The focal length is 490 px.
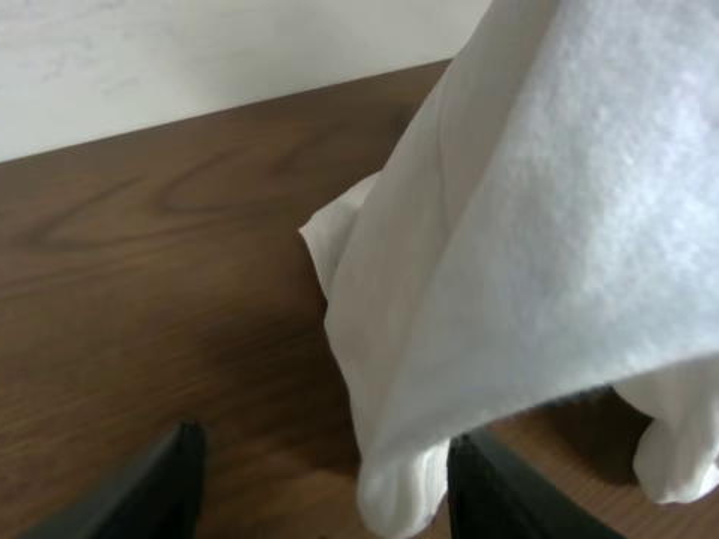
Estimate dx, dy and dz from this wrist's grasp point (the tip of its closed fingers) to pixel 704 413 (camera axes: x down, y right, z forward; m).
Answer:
(0.023, 0.144, 0.107)

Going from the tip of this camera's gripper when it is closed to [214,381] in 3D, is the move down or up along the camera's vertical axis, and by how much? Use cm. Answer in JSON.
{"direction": "down", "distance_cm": 3.0}

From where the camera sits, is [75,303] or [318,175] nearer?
[75,303]

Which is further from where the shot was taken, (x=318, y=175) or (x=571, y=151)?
(x=318, y=175)

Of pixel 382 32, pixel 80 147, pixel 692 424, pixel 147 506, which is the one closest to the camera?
pixel 147 506

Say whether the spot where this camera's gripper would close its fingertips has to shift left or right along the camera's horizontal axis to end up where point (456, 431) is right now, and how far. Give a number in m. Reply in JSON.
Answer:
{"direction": "right", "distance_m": 0.025}

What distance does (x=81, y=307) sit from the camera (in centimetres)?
29.3

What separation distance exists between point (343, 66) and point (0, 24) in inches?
11.92

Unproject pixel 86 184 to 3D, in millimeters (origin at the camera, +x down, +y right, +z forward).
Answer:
(-67, -216, 367)

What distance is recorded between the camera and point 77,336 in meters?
0.28

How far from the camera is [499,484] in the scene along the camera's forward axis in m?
0.07

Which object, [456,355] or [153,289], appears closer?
[456,355]

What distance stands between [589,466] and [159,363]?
0.25m

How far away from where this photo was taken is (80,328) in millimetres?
284

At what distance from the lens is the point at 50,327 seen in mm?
281

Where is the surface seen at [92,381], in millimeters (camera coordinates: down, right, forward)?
(63, -152, 263)

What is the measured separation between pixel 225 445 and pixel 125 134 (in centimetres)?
30.3

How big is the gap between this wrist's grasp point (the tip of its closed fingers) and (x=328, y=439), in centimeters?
17.7

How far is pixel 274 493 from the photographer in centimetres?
24.0

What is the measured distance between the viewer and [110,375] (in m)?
0.27

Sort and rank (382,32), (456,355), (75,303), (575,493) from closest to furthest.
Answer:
(456,355), (575,493), (75,303), (382,32)

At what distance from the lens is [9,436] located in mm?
236

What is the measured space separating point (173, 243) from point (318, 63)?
0.26 meters

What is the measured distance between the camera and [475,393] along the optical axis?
8.1 cm

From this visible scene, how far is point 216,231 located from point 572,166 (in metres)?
0.31

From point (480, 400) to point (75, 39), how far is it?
1.325 ft

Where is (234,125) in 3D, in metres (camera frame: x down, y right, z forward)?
(-0.135, -0.117, 0.446)
